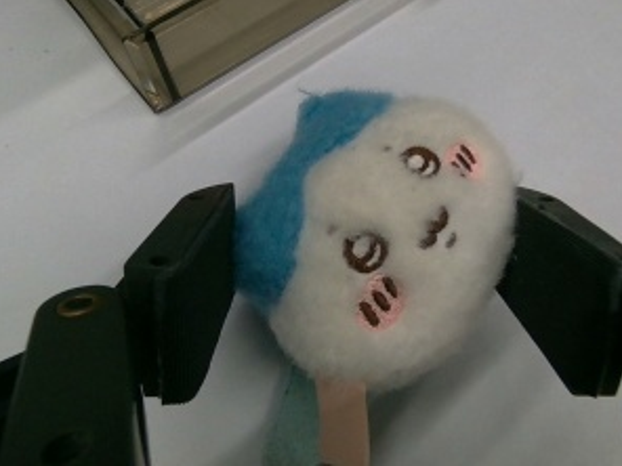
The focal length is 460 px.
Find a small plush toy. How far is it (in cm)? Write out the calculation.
Pixel: (377, 217)
Edge pixels: (299, 365), (453, 105)
Apparent size = √((453 − 299)² + (365 − 105)²) = 302 px
True size ≈ 5.6 cm
Depth = focal length × true size ÷ apparent size = 460 × 5.6 ÷ 302 = 8.5 cm
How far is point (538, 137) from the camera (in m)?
0.139
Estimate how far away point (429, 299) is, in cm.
7.8
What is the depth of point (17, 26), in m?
0.145
